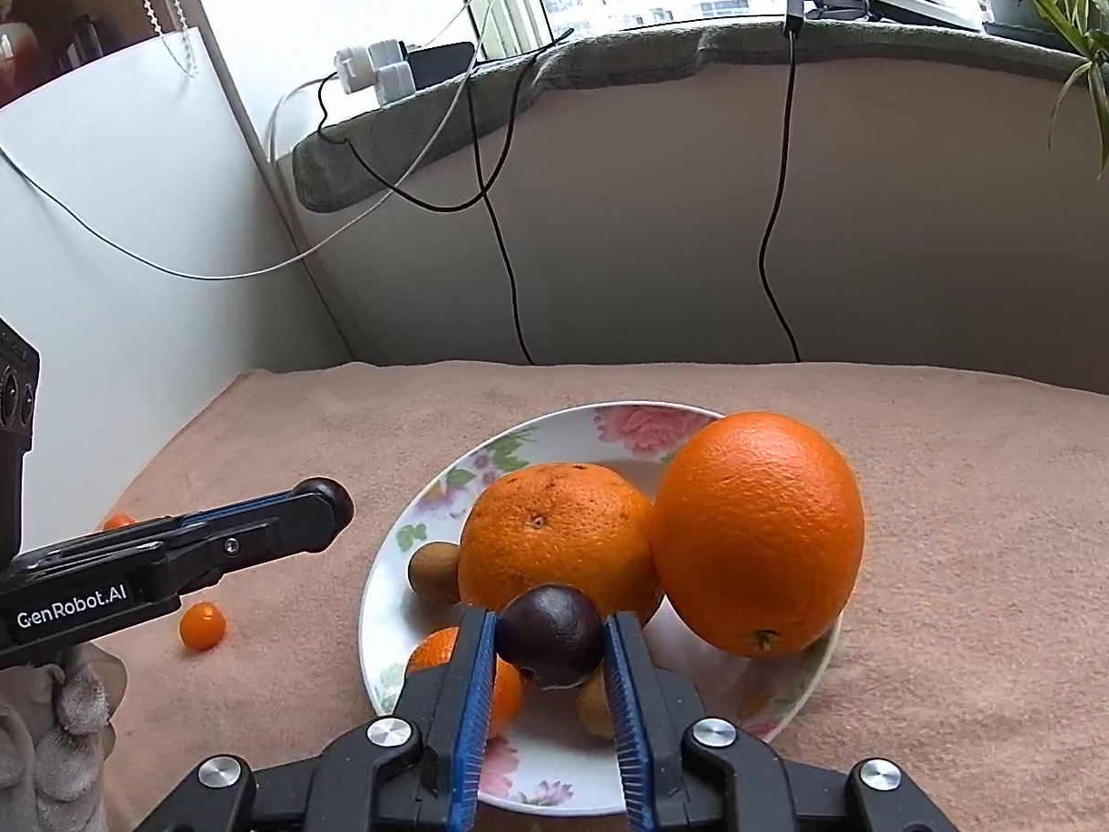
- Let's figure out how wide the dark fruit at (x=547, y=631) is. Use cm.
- Best guess: 2.3 cm.
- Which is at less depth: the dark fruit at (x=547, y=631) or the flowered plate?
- The dark fruit is closest.
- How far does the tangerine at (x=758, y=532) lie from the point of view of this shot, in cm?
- Its depth is about 12.8 cm.
